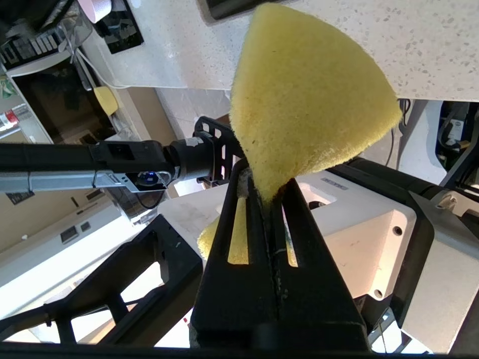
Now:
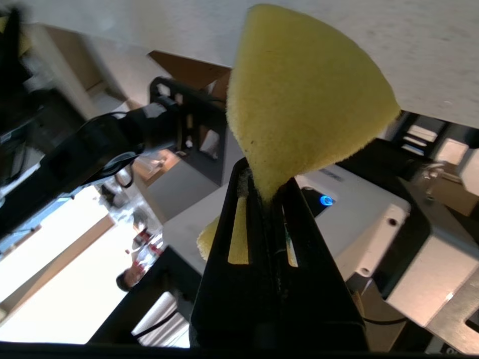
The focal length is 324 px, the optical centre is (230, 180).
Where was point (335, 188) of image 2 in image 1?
[338, 194]
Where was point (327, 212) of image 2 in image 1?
[320, 209]
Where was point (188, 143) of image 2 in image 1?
[221, 172]
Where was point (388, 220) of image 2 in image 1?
[394, 229]
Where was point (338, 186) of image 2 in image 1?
[341, 193]
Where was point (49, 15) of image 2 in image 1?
[129, 77]
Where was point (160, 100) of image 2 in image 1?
[200, 134]
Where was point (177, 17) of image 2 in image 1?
[209, 55]
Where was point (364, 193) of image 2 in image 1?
[364, 198]
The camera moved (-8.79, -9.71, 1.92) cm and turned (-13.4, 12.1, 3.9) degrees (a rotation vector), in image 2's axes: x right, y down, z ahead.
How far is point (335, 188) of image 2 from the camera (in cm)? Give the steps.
Same point in image 1: (338, 194)
Lens distortion: small
Without the rotation = (338, 194) rotated by (13.4, -12.1, -3.9) degrees = (265, 113)
Disparity in y = 113 - 188 = -75 px
Pixels from centre = 113 - 180 = -67 px
Depth = (focal length × move down - pixels from centre × move ahead) / disparity = (324 × (-9.71) - (-67) × 1.92) / (-75) = (-3146.04 - (-128.64)) / (-75) = -3017.4 / (-75) = 40.2 cm
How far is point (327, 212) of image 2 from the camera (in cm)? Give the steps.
Same point in image 1: (320, 209)
Lens distortion: small
Without the rotation = (320, 209) rotated by (13.4, -12.1, -3.9) degrees = (249, 129)
Disparity in y = 129 - 212 = -83 px
Pixels from centre = 129 - 180 = -51 px
Depth = (focal length × move down - pixels from centre × move ahead) / disparity = (324 × (-9.71) - (-51) × 1.92) / (-83) = (-3146.04 - (-97.92)) / (-83) = -3048.12 / (-83) = 36.7 cm
